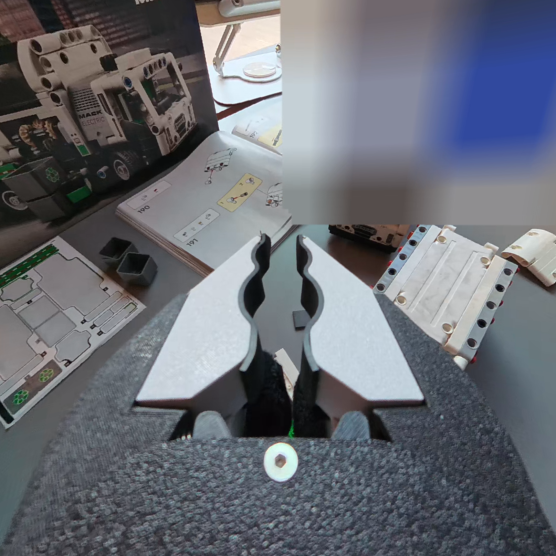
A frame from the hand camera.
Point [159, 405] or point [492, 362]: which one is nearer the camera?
Point [159, 405] is closest.

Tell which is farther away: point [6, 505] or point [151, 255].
Point [151, 255] sits farther back.

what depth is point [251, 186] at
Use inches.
About 12.9 inches.

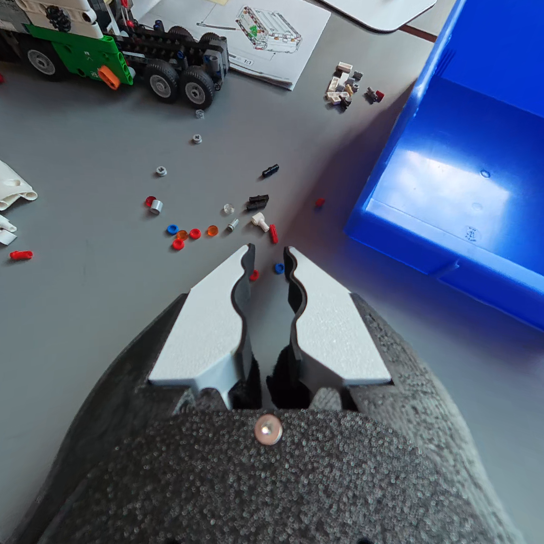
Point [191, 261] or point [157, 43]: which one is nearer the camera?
Point [191, 261] is closest.

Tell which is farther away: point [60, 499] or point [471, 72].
Point [471, 72] sits farther back.

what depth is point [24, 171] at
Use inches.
About 7.2 inches.

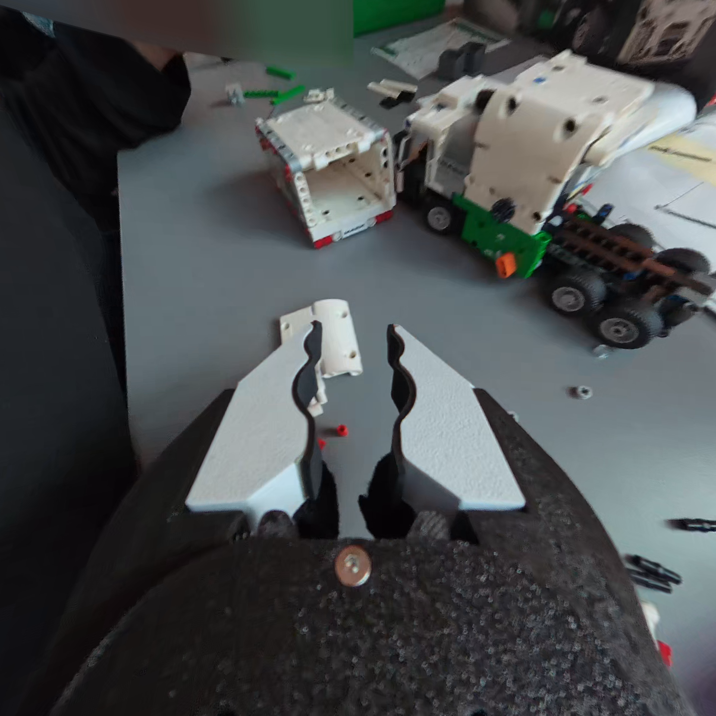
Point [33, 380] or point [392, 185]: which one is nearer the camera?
Point [33, 380] is closest.

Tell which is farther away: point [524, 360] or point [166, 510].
Point [524, 360] sits farther back.

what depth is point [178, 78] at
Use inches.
About 12.6 inches.

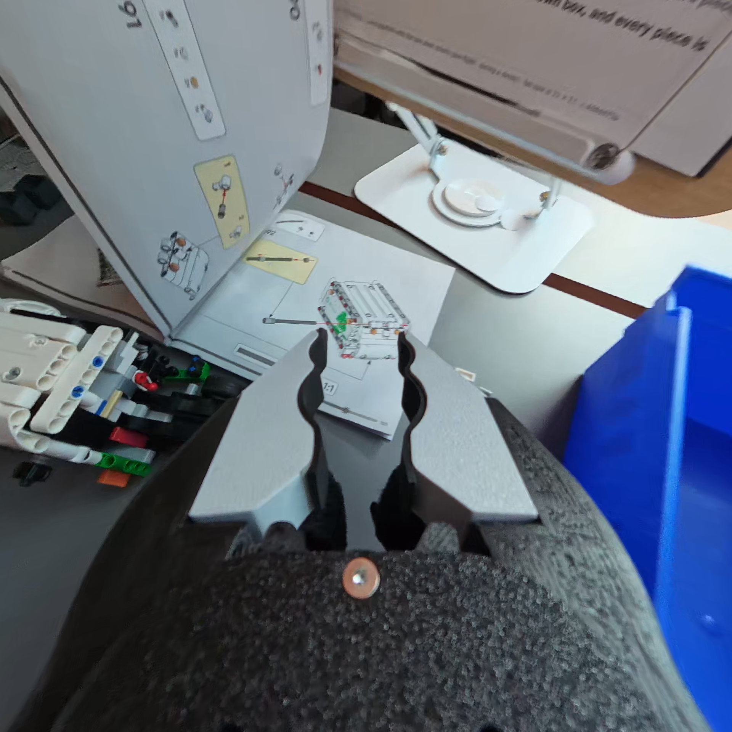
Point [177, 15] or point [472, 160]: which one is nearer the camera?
Point [177, 15] is closest.

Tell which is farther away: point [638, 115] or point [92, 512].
Point [92, 512] sits farther back.

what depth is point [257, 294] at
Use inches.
About 10.6 inches.

